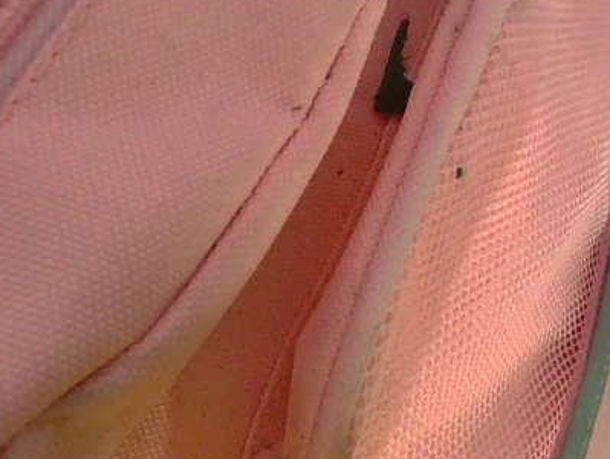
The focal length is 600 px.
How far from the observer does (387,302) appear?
8.5 centimetres

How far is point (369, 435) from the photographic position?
8.5cm

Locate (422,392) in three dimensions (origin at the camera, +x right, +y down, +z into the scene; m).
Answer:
(0.018, 0.025, 0.092)

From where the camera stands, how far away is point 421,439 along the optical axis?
0.092 m

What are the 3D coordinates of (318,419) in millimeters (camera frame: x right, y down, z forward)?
(2, 27, 82)

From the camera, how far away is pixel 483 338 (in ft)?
0.328

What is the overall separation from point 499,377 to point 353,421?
0.109 ft

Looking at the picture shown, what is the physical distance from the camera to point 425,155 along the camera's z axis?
0.295ft

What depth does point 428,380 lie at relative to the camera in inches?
3.65

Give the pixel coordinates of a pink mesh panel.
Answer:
[520, 222]

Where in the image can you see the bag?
(275, 222)

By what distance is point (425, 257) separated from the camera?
3.57 inches

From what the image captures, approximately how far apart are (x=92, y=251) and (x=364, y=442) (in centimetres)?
4.6

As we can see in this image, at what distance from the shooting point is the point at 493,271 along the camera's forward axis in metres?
0.101
